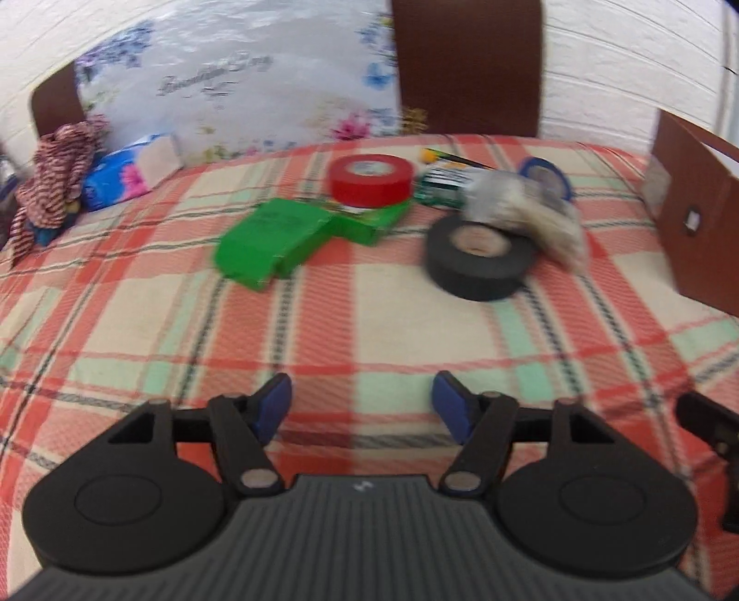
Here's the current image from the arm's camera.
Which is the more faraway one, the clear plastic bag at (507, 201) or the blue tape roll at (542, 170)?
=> The blue tape roll
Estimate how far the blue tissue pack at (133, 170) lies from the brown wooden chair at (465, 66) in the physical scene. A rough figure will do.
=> ~0.45 metres
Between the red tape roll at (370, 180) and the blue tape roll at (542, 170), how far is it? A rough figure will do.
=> ~0.16 metres
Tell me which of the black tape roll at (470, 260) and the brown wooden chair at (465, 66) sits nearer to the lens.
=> The black tape roll
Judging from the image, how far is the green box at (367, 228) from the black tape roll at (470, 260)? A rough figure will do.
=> ~0.08 metres
